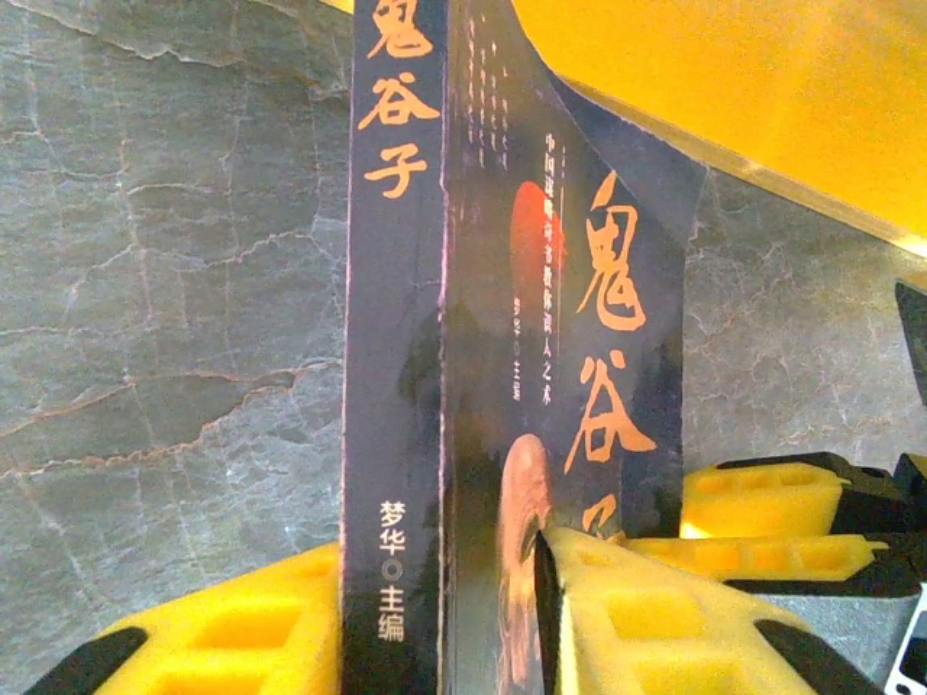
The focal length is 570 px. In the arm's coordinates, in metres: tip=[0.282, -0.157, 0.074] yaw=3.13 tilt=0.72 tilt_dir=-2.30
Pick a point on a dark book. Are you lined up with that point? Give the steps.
Dark book: at (523, 217)
Where the gripper would land if lowered vertically: (463, 559)
Error right in the picture ≈ 0.017 m
Error up in the picture ≈ 0.061 m
Picture right, in the arm's axes = (cos(yaw), sin(yaw)) = (cos(3.13), sin(3.13)) = (-1.000, 0.012)
Picture up, in the arm's axes = (-sin(yaw), cos(yaw)) = (-0.012, -1.000)
Move = error right × picture right + error up × picture up = 0.017 × (-1.000, 0.012) + 0.061 × (-0.012, -1.000) = (-0.018, -0.061) m
Goal = tip + move = (0.282, -0.157) + (-0.018, -0.061) = (0.264, -0.218) m
Distance to move = √((-0.018)² + (-0.061)²) = 0.064 m
Lined up (within 0.02 m)? 0.064 ≥ 0.02, so no
